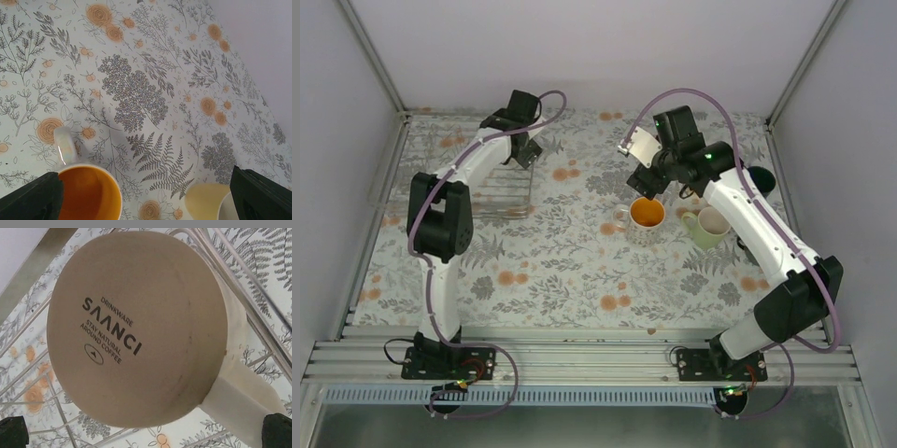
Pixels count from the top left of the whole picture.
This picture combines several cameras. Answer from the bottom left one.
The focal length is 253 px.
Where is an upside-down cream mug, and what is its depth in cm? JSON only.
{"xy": [135, 326], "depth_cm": 10.3}
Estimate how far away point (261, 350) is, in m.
0.174
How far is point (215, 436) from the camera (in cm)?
19.3
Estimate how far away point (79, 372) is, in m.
0.122
